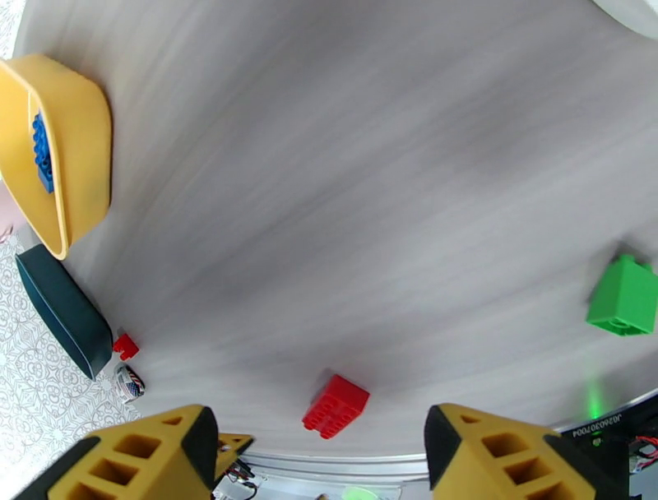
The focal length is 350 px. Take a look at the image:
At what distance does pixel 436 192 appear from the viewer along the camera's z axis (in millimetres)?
150

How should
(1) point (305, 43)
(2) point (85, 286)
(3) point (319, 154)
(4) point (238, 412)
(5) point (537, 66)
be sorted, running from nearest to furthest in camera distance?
(5) point (537, 66), (1) point (305, 43), (3) point (319, 154), (4) point (238, 412), (2) point (85, 286)

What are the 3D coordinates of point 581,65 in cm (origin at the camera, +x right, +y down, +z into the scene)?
(10.5, -7.7, 9.1)

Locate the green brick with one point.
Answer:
(623,297)

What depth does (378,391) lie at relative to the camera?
23.7cm

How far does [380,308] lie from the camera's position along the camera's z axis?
198 millimetres

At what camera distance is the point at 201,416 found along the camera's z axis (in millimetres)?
82

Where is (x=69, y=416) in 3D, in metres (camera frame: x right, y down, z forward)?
(-0.622, 0.392, 0.574)

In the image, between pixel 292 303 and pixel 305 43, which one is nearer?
pixel 305 43

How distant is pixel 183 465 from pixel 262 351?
8.21 inches

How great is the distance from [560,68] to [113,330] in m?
0.56

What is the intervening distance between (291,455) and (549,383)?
31.6cm

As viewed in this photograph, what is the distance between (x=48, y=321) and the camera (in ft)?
1.54

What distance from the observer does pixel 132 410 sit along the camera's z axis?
70.8 centimetres

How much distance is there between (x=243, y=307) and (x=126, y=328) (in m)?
0.26

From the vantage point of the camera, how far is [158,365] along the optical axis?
1.326 ft

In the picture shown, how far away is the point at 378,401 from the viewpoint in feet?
0.80

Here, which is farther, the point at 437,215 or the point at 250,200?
the point at 250,200
